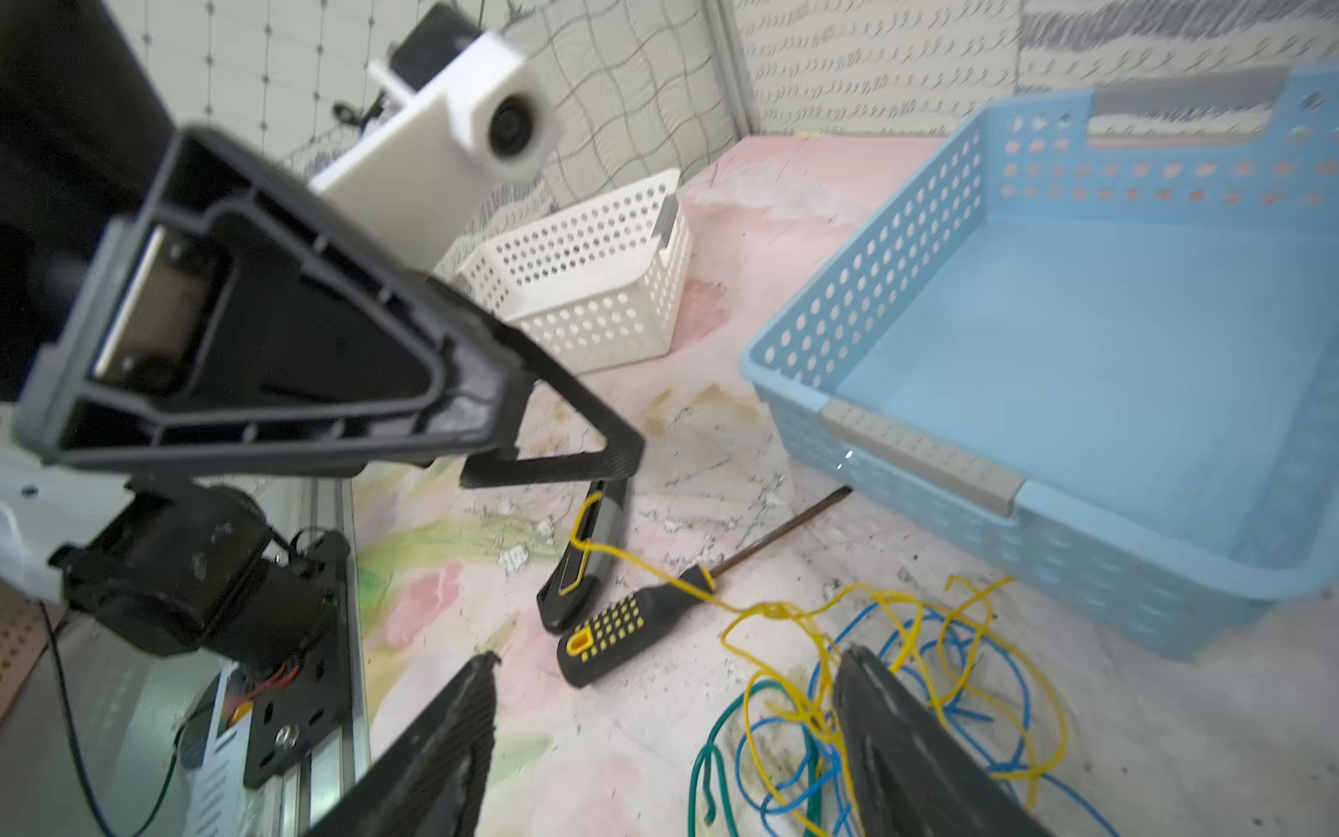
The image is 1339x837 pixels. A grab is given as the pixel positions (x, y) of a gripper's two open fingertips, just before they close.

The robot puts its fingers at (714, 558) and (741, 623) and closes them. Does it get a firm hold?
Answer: No

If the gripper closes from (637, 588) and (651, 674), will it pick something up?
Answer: Yes

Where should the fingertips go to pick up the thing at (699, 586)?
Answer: [[680, 567], [708, 622]]

